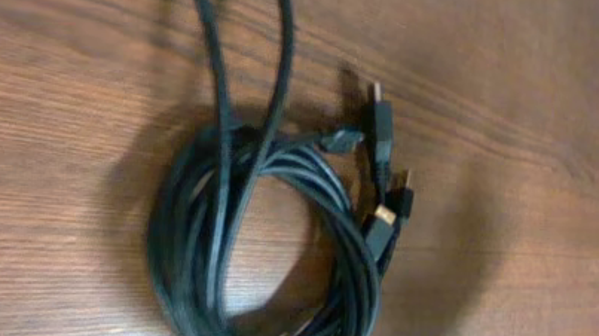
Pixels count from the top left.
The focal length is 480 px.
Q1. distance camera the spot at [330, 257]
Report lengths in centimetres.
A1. roughly 24.9 centimetres

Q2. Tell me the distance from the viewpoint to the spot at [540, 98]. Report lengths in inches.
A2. roughly 16.2 inches

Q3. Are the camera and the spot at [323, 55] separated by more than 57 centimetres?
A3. no

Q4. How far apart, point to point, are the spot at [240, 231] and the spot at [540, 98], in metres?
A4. roughly 0.312 metres

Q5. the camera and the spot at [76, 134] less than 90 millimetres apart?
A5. no

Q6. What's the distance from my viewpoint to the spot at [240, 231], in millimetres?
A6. roughly 211 millimetres

